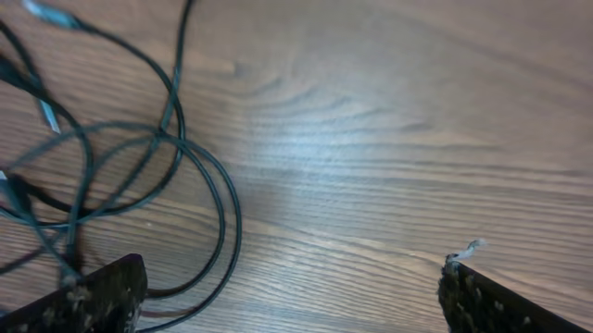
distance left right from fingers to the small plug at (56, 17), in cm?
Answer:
From here, 18 centimeters left.
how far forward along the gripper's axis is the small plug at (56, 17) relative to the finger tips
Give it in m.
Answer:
Still 0.17 meters.
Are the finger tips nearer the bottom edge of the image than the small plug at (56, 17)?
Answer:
Yes.
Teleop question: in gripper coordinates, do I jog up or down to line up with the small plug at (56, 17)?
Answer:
It's up in the gripper's frame.
